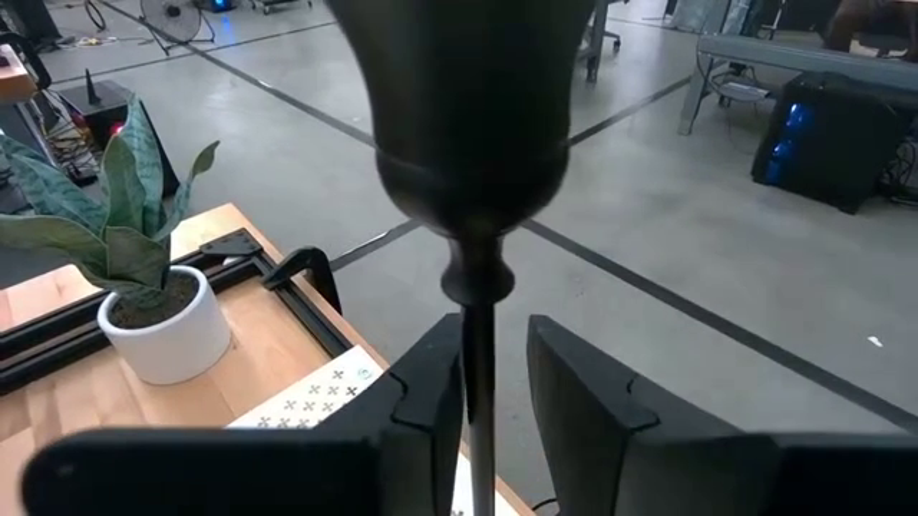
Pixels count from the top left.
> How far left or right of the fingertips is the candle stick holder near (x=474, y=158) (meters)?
0.008 to the left
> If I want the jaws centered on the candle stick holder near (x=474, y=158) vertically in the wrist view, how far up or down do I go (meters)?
0.045 up
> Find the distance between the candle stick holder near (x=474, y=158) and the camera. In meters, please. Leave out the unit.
0.069
